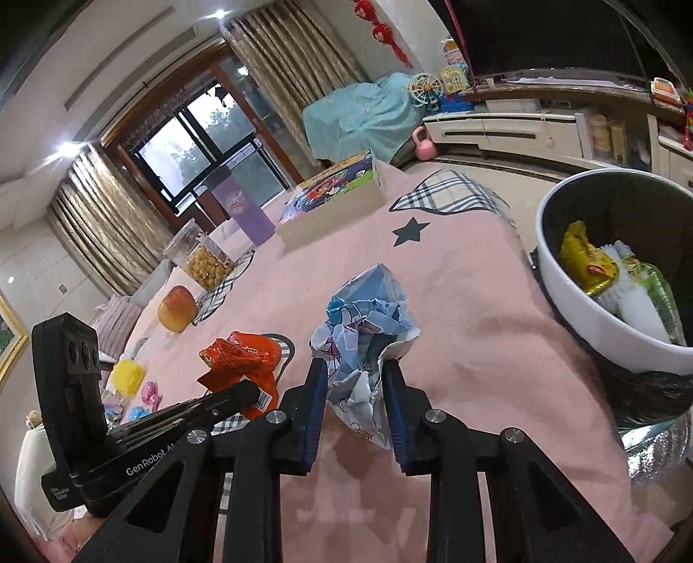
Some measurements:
> Estimate, in the real 3D scene, the distance from the crumpled blue-and-white wrapper seen at (368,328) to the white trash bin seen at (576,312). Use m. Roughly is fine.
About 0.12 metres.
> The crumpled blue-and-white wrapper seen at (368,328) — depth? Use m. Roughly is fine.
About 0.12 metres.
> How far away from the viewer does the orange fruit seen at (176,303) sit? Use m. Roughly is fine.
About 0.44 metres.
> The white trash bin seen at (576,312) vs the surface at (346,73), which is nearer the lens?
The white trash bin seen at (576,312).
> please estimate depth for the surface at (205,270)
Use m. Roughly is fine.
About 0.50 metres.
